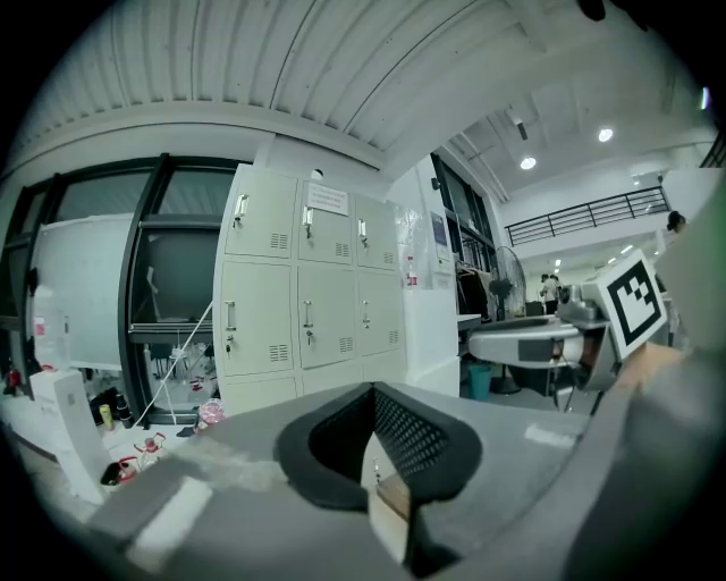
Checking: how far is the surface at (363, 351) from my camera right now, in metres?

~0.797m.

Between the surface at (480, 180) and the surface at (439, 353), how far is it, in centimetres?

~560.3cm.

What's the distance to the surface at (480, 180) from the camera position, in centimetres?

~399.8cm.

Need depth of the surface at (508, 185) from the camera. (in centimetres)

~414.6cm.

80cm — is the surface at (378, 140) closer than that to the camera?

No.

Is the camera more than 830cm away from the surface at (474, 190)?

No.

